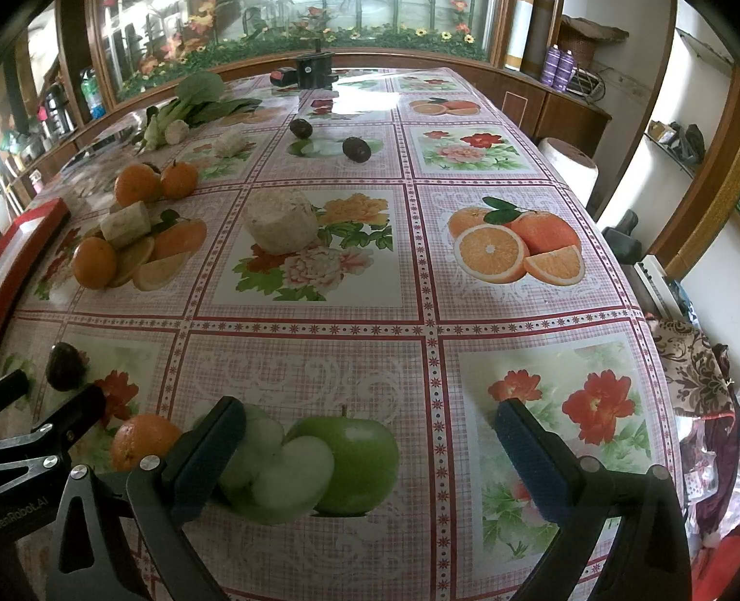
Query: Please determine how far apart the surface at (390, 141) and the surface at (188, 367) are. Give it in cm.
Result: 23.9 centimeters
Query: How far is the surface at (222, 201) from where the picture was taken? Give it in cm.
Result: 19.2 centimeters
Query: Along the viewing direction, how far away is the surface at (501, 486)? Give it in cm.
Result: 8.8 centimeters
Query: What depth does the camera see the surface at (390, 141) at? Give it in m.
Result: 0.244 meters
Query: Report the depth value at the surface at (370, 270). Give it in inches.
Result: 6.0 inches
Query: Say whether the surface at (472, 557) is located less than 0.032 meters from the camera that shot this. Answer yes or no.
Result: no
